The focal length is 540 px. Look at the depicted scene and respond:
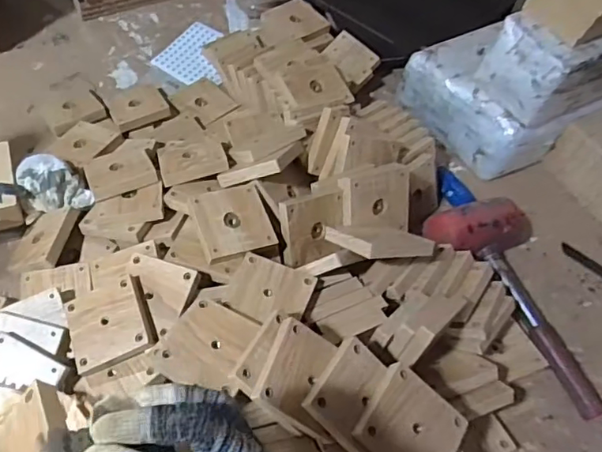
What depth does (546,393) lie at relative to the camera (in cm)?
67.0

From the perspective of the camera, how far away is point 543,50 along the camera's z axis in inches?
29.03

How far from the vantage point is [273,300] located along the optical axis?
0.57 meters

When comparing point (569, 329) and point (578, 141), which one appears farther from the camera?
point (578, 141)

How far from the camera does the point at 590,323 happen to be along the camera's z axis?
2.408 ft

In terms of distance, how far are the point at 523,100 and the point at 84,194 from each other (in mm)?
583

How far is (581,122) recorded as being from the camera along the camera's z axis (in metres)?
0.87

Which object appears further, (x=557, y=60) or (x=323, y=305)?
(x=557, y=60)

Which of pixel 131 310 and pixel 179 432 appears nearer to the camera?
pixel 179 432

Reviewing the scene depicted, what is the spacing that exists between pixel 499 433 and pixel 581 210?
15.67 inches

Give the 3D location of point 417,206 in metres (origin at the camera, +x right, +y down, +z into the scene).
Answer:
(0.151, -0.024, 0.782)

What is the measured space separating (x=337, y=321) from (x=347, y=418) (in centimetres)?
13.0

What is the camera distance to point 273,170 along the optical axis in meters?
0.63

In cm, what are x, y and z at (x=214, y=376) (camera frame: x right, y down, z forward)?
(-8.0, 13.8, 48.2)

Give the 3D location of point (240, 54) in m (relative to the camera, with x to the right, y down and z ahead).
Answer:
(-0.101, -0.267, 0.867)

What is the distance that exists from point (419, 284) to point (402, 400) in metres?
0.17

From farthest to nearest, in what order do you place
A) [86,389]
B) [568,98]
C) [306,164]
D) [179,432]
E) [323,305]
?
[568,98] → [306,164] → [323,305] → [86,389] → [179,432]

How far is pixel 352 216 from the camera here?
662mm

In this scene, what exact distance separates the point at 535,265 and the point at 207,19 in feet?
2.18

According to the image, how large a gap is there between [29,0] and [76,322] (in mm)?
700

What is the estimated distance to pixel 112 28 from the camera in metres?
0.93

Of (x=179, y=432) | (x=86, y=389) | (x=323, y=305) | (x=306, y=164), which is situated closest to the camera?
(x=179, y=432)

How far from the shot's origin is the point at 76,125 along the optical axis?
0.76 m
